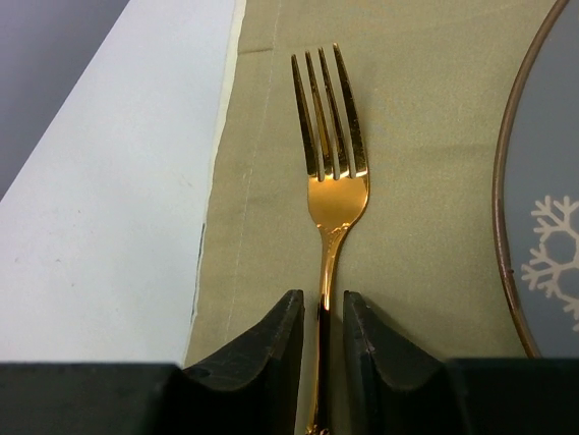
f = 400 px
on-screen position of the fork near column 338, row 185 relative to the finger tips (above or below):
above
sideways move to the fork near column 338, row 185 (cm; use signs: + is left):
-0.6
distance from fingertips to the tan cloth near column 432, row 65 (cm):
9.6
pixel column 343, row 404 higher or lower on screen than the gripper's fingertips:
lower
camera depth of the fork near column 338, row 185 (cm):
15.4
